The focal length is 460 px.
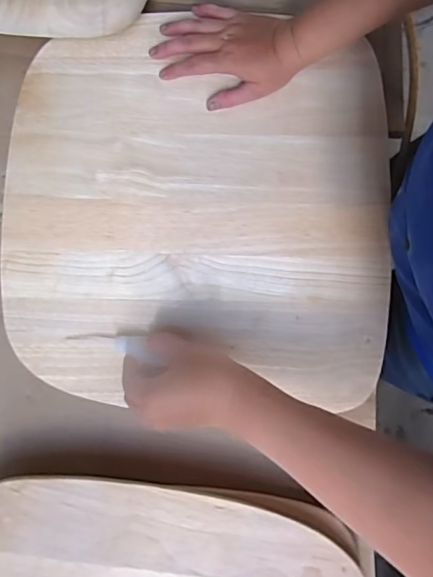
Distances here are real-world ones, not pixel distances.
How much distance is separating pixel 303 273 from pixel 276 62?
22.7 centimetres

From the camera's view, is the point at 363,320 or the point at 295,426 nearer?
the point at 295,426

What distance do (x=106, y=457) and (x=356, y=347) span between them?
29.1cm

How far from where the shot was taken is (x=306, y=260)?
1.674ft

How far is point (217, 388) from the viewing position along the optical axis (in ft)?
1.379

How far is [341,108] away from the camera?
0.495 metres

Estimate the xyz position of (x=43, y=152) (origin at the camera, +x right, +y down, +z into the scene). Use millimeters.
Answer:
(-191, -153, 479)

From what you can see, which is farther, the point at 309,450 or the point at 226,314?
the point at 226,314

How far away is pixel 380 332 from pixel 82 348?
1.039 feet

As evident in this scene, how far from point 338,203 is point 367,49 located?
0.179m

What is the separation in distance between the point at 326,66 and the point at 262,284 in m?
0.254

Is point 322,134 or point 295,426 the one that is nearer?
point 295,426

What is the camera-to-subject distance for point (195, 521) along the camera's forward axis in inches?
19.45

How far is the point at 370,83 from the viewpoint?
49.9cm

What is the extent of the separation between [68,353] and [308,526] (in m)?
0.288

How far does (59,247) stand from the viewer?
0.493 metres

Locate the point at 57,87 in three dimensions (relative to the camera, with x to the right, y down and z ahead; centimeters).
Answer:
(-17.9, -22.9, 47.3)

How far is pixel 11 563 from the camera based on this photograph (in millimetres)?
482

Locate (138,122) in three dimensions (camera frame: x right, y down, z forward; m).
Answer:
(-0.088, -0.189, 0.482)

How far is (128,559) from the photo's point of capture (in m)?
0.492

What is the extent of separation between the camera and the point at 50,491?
48.5 centimetres
